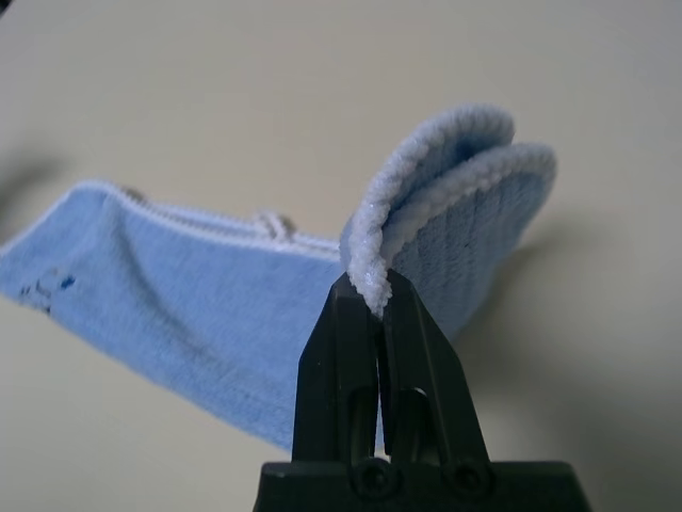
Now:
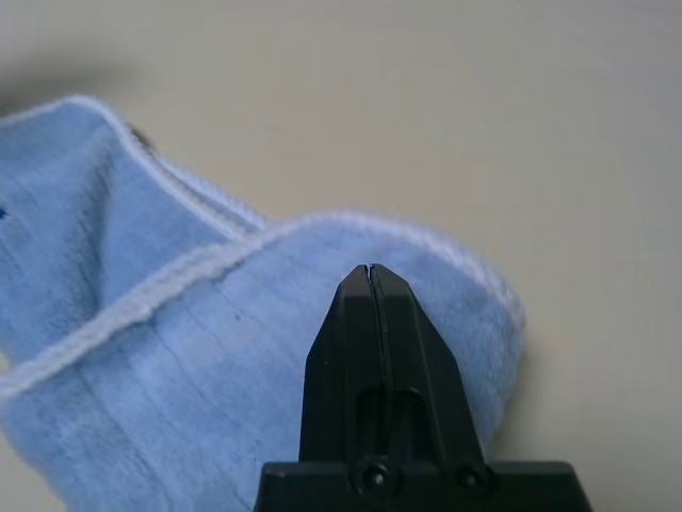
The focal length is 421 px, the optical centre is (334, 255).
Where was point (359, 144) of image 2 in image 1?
[280, 141]
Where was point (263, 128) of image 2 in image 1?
[212, 155]
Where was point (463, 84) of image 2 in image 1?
[338, 65]
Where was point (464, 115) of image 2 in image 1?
[345, 90]
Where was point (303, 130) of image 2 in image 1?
[239, 146]
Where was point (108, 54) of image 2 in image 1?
[85, 142]
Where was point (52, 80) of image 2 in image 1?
[56, 177]
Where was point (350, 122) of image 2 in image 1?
[268, 126]
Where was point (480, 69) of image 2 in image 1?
[347, 48]
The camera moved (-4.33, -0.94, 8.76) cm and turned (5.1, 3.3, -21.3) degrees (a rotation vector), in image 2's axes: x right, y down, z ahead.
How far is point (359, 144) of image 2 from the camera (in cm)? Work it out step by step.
Same point in image 1: (280, 141)
Lens distortion: small
Corrected for the turn = (280, 141) rotated by (-5.1, -3.3, 21.3) degrees = (295, 163)
Parallax in x = 295 − 359 = -64 px
Pixels from centre = 295 − 334 = -39 px
Depth = (focal length × move right − pixels from centre × move ahead) ÷ parallax = (421 × (-4.33) − (-39) × 8.76) ÷ (-64) = (-1822.93 − (-341.64)) ÷ (-64) = -1481.29 ÷ (-64) = 23.1 cm
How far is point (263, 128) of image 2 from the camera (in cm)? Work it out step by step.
Same point in image 1: (212, 155)
Lens distortion: small
Corrected for the turn = (212, 155) rotated by (-5.1, -3.3, 21.3) degrees = (227, 150)
Parallax in x = 227 − 263 = -36 px
Pixels from centre = 227 − 334 = -107 px
Depth = (focal length × move right − pixels from centre × move ahead) ÷ parallax = (421 × (-4.33) − (-107) × 8.76) ÷ (-36) = (-1822.93 − (-937.32)) ÷ (-36) = -885.61 ÷ (-36) = 24.6 cm
